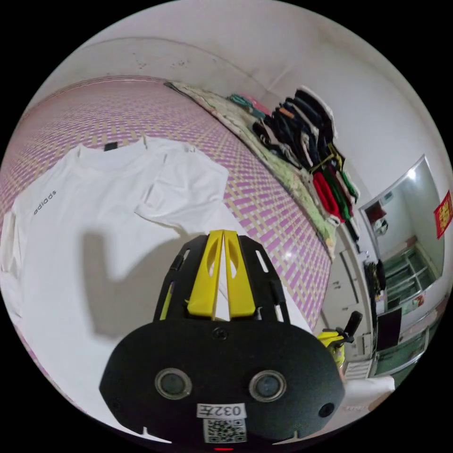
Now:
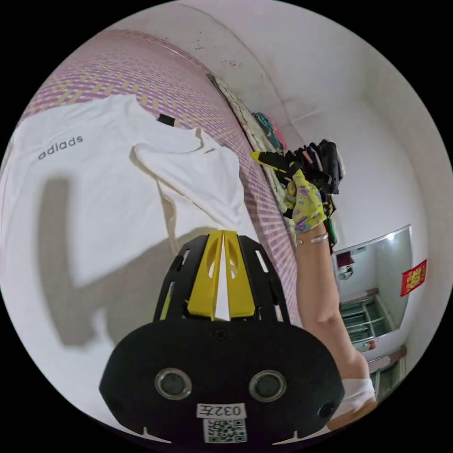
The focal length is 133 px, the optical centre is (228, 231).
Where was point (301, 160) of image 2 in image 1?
[281, 118]
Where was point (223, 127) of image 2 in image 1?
[184, 123]
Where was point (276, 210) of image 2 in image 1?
[271, 180]
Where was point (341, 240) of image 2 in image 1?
[363, 192]
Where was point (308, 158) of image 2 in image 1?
[288, 113]
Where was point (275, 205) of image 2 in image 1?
[269, 173]
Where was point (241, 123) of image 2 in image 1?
[210, 111]
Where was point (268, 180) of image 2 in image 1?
[253, 152]
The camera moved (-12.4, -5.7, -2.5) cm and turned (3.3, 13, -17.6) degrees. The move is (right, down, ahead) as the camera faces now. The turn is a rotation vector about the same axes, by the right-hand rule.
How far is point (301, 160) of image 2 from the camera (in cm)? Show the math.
Match in image 1: (281, 118)
Lens distortion: too large to triangulate
Estimated depth ≈ 71.2 cm
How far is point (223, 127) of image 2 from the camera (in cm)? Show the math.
Match in image 1: (184, 123)
Lens distortion: too large to triangulate
Estimated depth ≈ 46.0 cm
